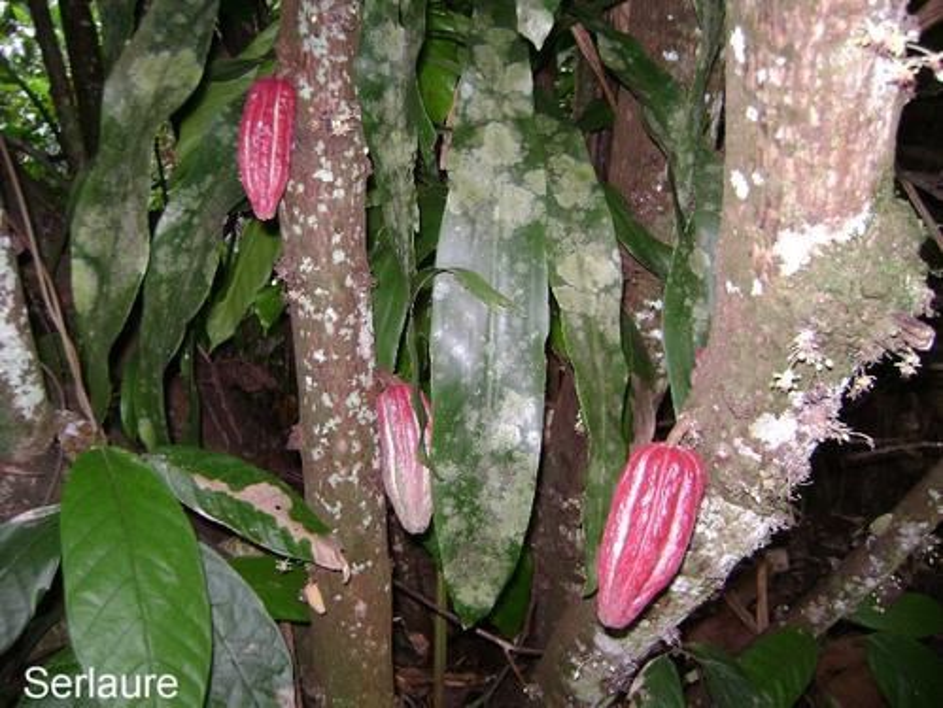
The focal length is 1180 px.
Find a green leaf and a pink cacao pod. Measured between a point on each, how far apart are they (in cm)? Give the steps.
Green leaf: at (586, 316), depth ≈ 97.5 cm
Pink cacao pod: at (647, 529), depth ≈ 88.2 cm
Offset in the image plane ≈ 16.7 cm
Depth offset = 97.5 - 88.2 = 9.3 cm
Total distance = √(offset in the image plane² + depth offset²) = √(16.7² + 9.3²) = 19.1 cm
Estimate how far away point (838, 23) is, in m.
0.697
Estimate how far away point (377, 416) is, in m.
1.052
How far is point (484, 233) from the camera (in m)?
0.942
